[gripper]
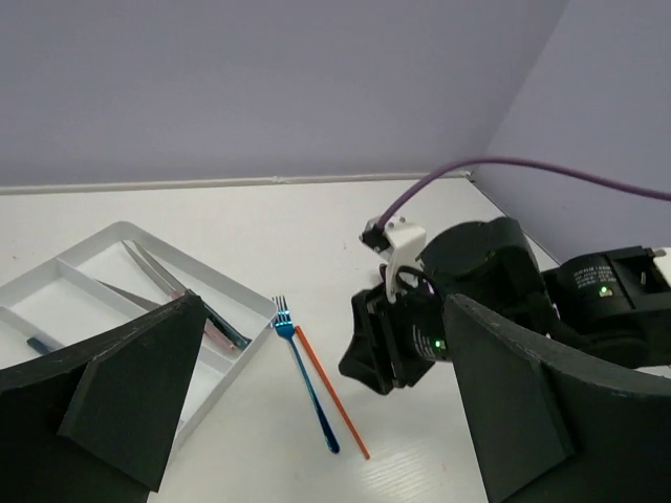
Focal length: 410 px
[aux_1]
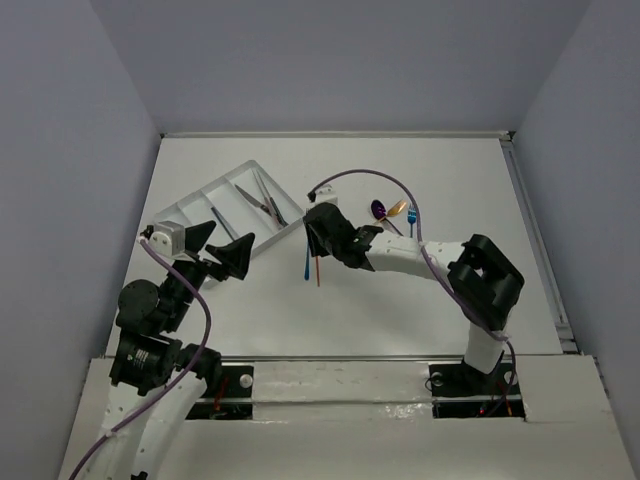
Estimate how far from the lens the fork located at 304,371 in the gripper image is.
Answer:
about 50.6cm
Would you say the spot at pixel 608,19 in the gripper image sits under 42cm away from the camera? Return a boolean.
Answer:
false
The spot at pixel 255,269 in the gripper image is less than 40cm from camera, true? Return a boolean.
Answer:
false
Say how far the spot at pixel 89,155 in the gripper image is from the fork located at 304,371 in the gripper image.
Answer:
about 49.6cm
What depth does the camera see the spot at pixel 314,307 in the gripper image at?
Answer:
about 58.9cm
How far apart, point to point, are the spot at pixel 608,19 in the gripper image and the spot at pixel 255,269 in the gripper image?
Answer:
about 80.2cm
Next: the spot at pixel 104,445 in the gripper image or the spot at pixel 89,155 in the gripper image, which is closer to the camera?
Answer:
the spot at pixel 104,445 in the gripper image
